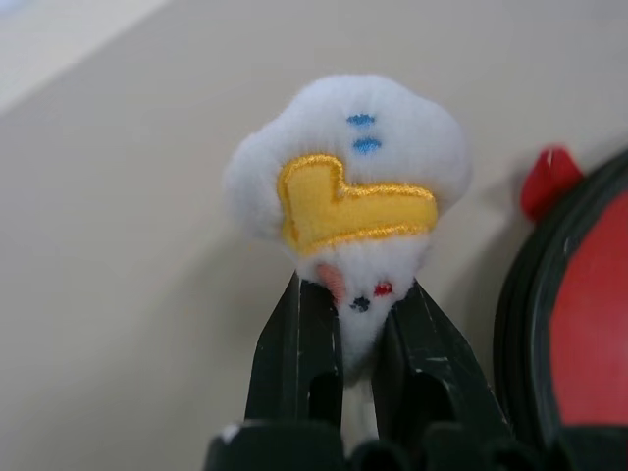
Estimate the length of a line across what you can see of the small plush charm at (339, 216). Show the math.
True size ≈ 4.3 cm
Endpoints: (232, 159), (421, 260)
Size in the image = √((421 − 232)² + (260 − 159)²) = 214 px
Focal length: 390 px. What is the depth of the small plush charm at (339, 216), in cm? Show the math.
Depth = focal length × true size / size in the image = 390 × 4.3 / 214 = 7.8 cm
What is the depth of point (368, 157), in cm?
7.4
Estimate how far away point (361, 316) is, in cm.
6.9
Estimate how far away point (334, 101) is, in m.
0.08
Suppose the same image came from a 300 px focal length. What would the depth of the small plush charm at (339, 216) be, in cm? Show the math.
Depth = focal length × true size / size in the image = 300 × 4.3 / 214 = 6.0 cm
